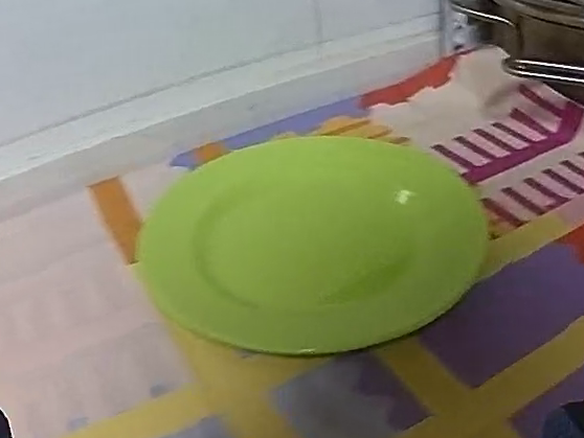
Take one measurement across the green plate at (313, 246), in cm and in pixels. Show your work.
True size ≈ 21.7 cm
Edges: (135, 261), (487, 230)
Size in the image = √((487 - 135)² + (261 - 230)²) = 353 px
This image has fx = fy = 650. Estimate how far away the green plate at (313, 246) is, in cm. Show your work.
Distance = focal length · true size / size in the image = 650 · 21.7 / 353 = 40.0 cm
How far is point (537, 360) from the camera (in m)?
0.318
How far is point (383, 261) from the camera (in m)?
0.389
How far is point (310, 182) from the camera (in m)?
0.463
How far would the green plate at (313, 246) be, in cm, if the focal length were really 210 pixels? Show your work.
Distance = focal length · true size / size in the image = 210 · 21.7 / 353 = 12.9 cm
